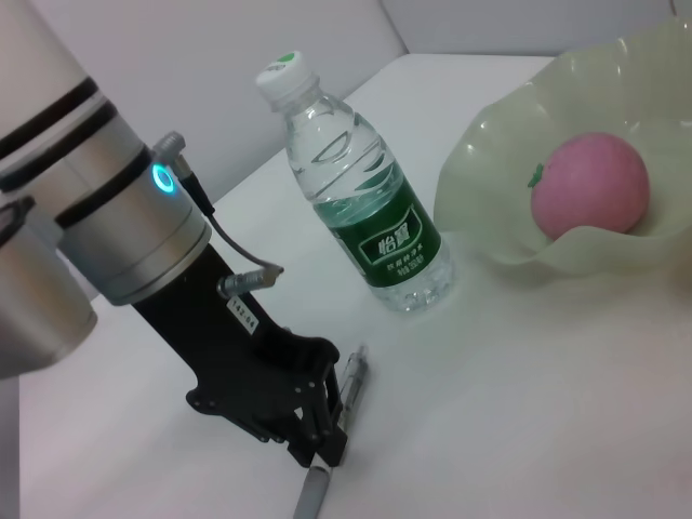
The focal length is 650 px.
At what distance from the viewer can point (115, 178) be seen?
0.871ft

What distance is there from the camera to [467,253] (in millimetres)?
454

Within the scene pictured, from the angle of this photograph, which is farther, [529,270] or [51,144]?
[529,270]

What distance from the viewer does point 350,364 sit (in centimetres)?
41.9

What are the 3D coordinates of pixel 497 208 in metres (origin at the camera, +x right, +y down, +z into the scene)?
(0.095, -0.035, 0.430)

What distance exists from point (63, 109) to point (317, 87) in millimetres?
155

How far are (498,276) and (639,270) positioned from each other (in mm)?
87

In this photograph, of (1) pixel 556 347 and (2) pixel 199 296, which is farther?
(1) pixel 556 347

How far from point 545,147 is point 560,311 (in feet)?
0.465

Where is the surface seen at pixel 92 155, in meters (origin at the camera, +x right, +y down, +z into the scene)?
(-0.102, -0.042, 0.259)

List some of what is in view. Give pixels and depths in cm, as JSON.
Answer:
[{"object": "bottle", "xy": [363, 211], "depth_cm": 38.8}]

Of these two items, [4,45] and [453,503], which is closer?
[4,45]

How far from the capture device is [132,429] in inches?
20.16

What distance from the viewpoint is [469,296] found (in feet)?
1.371

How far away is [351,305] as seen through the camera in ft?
1.576

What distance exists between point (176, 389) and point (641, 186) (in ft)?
1.203

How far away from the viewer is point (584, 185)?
1.172ft

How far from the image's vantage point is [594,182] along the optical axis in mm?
356
